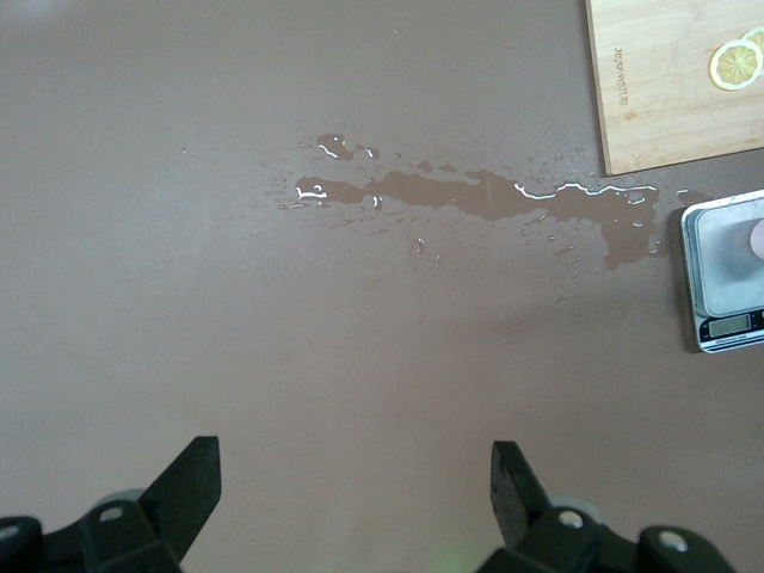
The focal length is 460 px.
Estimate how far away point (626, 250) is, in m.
0.62
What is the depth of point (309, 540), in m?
0.69
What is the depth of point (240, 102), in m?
0.60
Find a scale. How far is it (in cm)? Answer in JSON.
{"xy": [722, 229], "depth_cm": 58.3}
